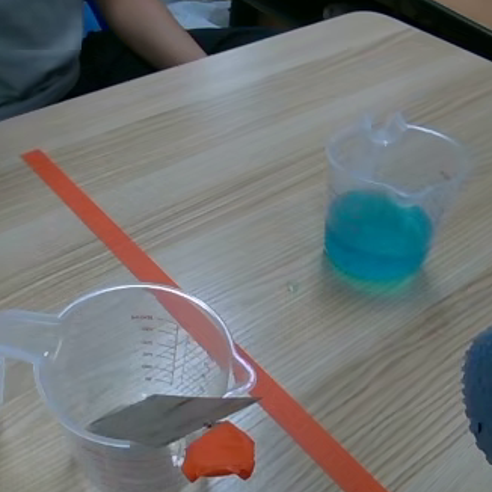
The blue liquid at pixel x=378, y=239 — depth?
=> 15.9 in.
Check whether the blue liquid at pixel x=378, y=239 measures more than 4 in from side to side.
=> Nope.
